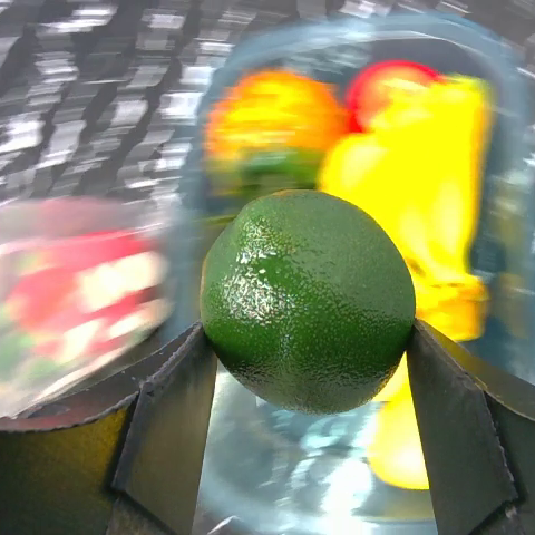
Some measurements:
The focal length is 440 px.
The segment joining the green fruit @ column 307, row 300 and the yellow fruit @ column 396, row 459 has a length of 22.5 cm.
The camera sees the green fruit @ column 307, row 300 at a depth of 11.6 cm.
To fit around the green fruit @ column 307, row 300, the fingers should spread 6.6 cm.
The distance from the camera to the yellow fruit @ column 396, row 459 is 29.8 cm.
